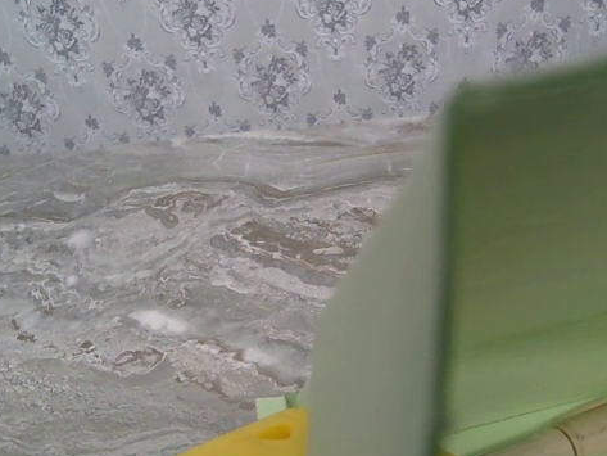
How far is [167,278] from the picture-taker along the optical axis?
0.890ft

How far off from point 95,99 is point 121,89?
0.087 feet

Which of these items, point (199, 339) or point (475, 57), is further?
point (475, 57)

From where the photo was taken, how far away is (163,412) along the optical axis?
0.632 ft

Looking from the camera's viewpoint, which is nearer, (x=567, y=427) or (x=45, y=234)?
(x=567, y=427)

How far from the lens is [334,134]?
1.415 feet

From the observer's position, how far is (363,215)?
0.31 meters

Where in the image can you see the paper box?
(557, 262)

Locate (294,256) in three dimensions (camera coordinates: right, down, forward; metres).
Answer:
(-0.005, 0.016, 0.279)

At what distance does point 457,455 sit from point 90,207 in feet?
0.96

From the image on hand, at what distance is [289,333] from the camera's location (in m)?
0.23

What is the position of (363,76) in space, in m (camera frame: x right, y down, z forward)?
(0.054, -0.136, 0.460)

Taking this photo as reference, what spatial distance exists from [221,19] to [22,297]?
0.28 m

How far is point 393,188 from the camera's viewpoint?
13.33 inches

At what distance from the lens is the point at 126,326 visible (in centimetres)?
23.9

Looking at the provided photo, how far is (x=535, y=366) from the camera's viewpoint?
0.15 meters

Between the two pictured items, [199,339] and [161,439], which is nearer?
[161,439]

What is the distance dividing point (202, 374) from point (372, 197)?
0.17 metres
